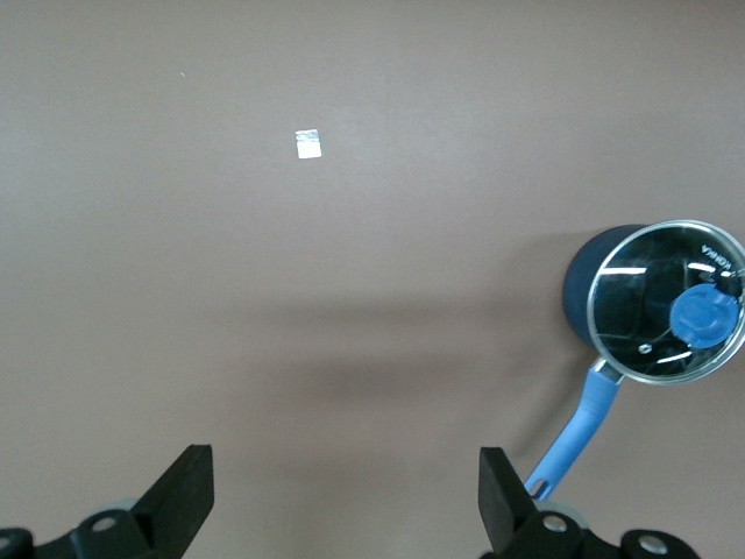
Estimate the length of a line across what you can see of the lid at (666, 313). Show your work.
True size ~ 16.7 cm
Opposite edges: (666, 221), (666, 382)
Size in the image = 382 - 221 = 161 px
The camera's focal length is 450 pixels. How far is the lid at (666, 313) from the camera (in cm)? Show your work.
Distance = focal length * true size / size in the image = 450 * 16.7 / 161 = 46.7 cm
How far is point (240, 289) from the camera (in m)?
0.543
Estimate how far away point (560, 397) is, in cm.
55.9
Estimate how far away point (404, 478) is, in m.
0.579
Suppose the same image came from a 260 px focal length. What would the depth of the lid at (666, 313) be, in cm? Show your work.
Distance = focal length * true size / size in the image = 260 * 16.7 / 161 = 27.0 cm
